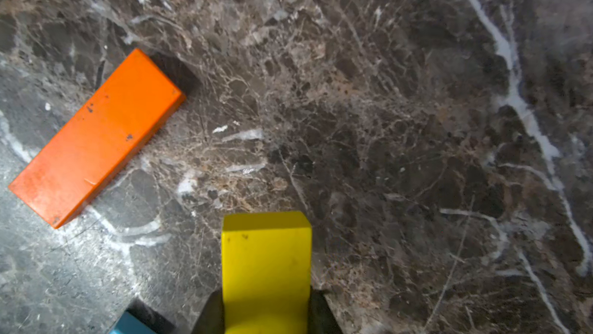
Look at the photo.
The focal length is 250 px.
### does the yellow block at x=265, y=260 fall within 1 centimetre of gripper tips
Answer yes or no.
No

